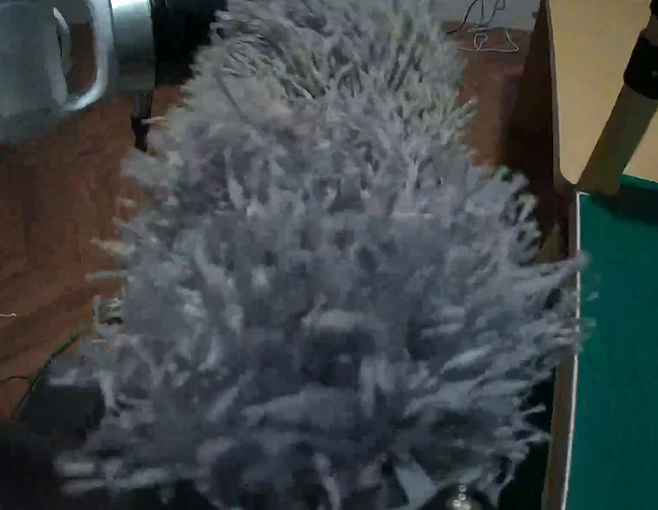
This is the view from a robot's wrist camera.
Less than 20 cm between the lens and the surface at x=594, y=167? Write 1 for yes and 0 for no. 0
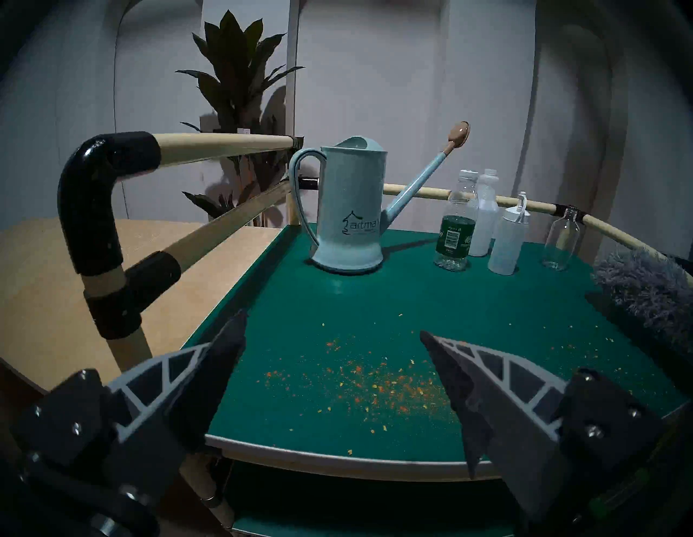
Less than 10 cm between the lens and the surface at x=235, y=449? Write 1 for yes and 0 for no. 0
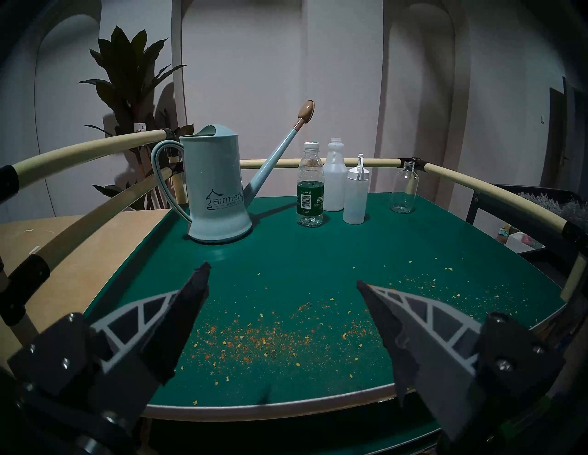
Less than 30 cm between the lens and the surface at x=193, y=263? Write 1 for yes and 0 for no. 0
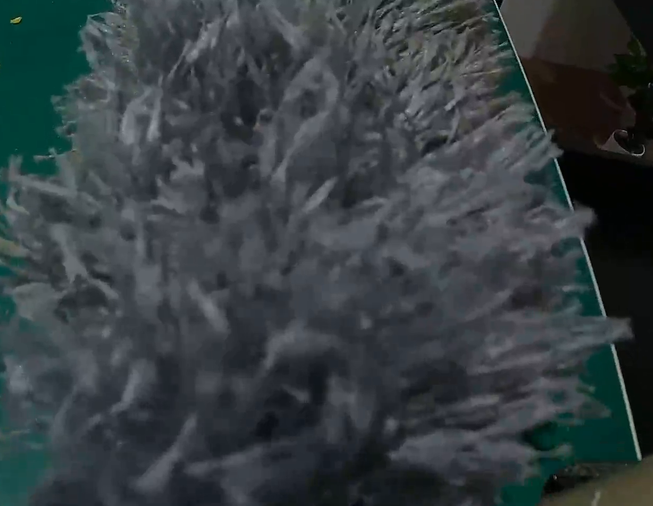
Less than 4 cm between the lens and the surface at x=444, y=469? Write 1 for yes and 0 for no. 0
